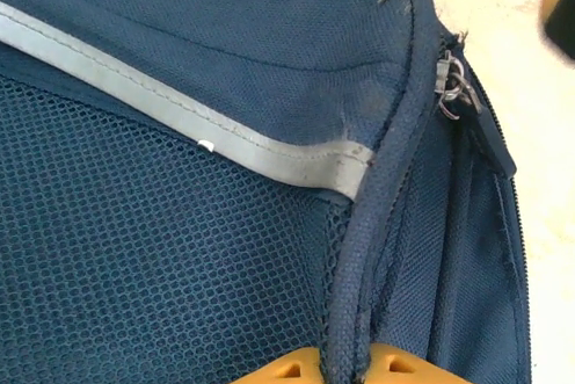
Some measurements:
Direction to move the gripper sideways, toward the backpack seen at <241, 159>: left.
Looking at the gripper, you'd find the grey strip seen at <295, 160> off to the left in this shot.
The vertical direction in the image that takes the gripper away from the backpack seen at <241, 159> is down.
